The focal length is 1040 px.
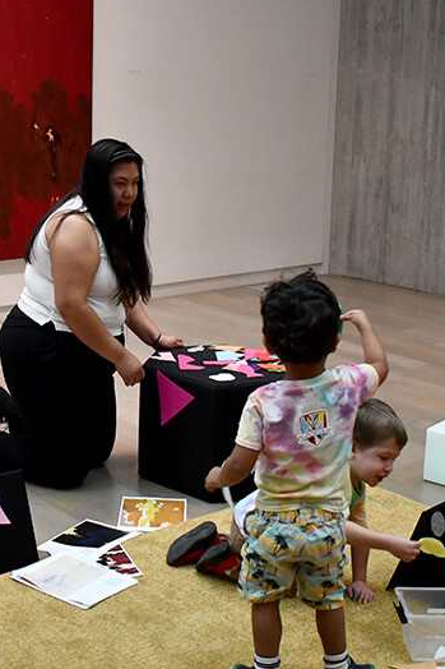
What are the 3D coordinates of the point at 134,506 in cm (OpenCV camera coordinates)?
(-26, 51, 306)

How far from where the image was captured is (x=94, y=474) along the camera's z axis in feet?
10.9

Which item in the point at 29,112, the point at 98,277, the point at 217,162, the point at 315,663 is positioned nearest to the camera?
the point at 315,663

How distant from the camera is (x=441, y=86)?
20.1ft

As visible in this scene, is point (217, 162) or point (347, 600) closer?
point (347, 600)

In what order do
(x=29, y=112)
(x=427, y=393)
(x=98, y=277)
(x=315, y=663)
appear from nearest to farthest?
(x=315, y=663), (x=98, y=277), (x=427, y=393), (x=29, y=112)

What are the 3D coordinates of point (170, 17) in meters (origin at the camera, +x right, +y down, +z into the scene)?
(-0.28, -1.72, 5.68)

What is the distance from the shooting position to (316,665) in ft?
7.25

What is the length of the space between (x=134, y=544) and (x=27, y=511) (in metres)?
0.32

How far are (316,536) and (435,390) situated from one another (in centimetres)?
251

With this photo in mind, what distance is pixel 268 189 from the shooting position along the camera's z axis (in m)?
6.50

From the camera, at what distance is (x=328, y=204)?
6.90 m

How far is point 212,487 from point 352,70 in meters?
5.04

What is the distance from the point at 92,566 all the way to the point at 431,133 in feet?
14.2

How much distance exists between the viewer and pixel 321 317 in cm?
188

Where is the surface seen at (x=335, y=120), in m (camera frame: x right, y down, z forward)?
(0.73, -1.38, 6.75)

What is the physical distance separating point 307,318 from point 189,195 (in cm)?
427

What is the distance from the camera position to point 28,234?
5287mm

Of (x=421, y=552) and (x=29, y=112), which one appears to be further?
(x=29, y=112)

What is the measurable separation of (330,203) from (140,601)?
4.77 meters

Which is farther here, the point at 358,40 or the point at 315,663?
the point at 358,40

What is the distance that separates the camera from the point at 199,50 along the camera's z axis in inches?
231

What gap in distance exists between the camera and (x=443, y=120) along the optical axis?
242 inches
